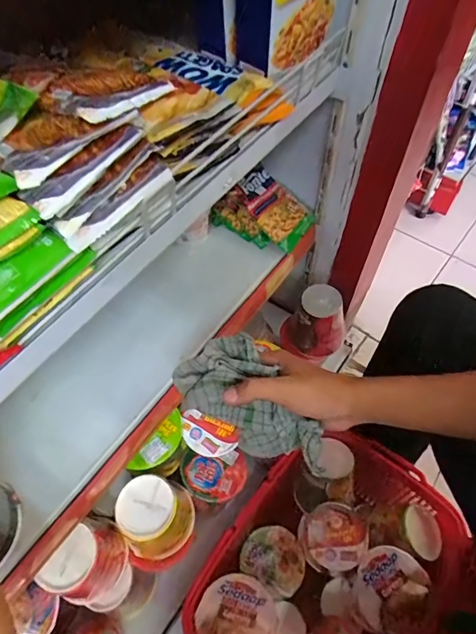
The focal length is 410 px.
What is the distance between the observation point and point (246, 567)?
0.69 meters

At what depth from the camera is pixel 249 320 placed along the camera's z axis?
691 mm

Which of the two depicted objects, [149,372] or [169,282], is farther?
[169,282]

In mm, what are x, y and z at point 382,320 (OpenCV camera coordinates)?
(548, 13, 1567)

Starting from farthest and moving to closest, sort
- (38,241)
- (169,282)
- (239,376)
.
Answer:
1. (169,282)
2. (239,376)
3. (38,241)

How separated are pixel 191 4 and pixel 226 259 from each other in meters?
0.39

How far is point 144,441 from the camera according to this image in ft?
1.89

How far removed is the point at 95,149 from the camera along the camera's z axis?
0.956 ft

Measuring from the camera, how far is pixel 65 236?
28.6 cm

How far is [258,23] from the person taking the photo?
392 millimetres

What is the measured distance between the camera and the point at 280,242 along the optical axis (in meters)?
0.65

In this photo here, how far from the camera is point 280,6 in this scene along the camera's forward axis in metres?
0.37

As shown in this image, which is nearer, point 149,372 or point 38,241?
point 38,241

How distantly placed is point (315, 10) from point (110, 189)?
0.30 meters

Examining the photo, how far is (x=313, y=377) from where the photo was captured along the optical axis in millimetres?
401

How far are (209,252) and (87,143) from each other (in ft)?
1.50

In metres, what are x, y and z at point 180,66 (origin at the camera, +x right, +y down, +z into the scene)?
(-0.060, -0.260, 0.428)

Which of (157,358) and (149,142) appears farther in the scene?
(157,358)

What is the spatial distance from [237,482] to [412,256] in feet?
3.27

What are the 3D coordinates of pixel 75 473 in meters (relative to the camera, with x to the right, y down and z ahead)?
(-0.194, 0.187, 0.491)

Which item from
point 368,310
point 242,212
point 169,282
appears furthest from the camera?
point 368,310

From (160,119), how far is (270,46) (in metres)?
0.16

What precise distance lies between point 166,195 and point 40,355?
20.1 cm
